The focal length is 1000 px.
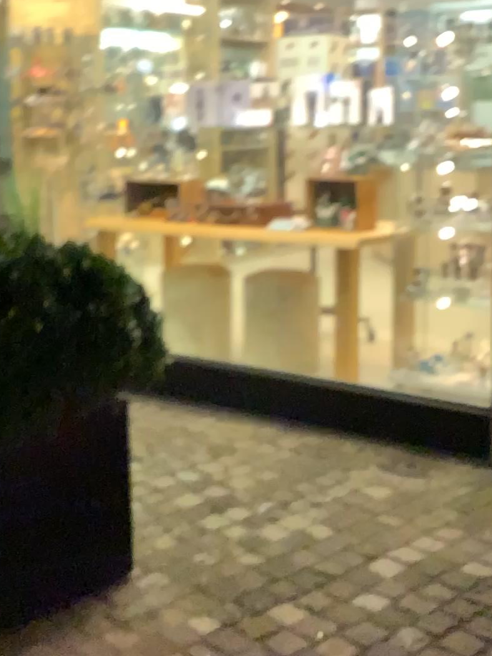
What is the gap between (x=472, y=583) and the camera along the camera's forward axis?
2.78 meters

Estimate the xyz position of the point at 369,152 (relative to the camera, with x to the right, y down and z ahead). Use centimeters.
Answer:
(60, -85, 487)

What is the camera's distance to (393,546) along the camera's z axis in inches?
119

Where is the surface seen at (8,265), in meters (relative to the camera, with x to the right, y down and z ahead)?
(-0.59, -0.15, 2.47)

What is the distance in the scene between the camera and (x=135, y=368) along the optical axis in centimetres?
266

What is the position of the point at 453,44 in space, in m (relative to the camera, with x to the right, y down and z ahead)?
(0.94, -1.28, 4.50)

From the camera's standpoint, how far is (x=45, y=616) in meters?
2.64

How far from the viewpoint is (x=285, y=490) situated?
348 centimetres

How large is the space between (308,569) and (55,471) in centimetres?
76

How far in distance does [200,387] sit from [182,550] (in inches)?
63.3

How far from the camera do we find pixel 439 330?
4765 millimetres

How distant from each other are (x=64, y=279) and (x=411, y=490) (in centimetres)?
153

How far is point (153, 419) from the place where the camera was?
4283 millimetres

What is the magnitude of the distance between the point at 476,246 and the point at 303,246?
815 mm

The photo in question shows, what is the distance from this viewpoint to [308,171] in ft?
16.1

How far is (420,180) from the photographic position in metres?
4.76
